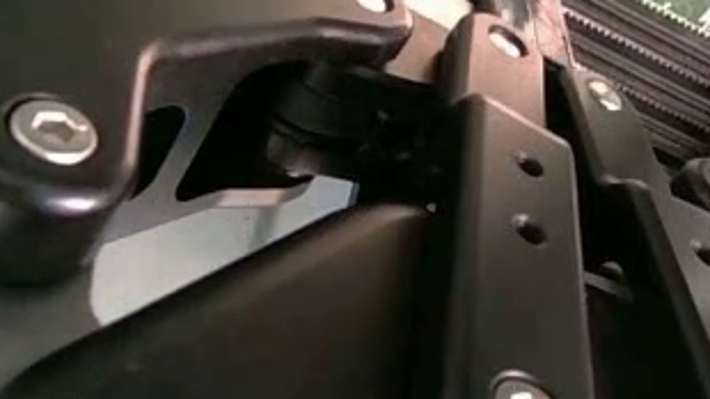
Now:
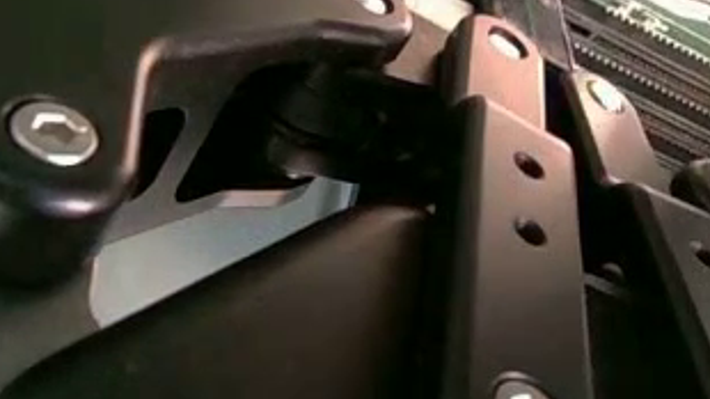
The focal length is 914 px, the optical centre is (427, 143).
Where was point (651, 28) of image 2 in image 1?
out of view
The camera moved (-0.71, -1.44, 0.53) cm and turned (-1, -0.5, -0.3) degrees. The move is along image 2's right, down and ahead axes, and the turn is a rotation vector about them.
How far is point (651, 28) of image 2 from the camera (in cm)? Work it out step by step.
In image 1: out of view, so can't triangulate
Depth ≈ 17.0 cm
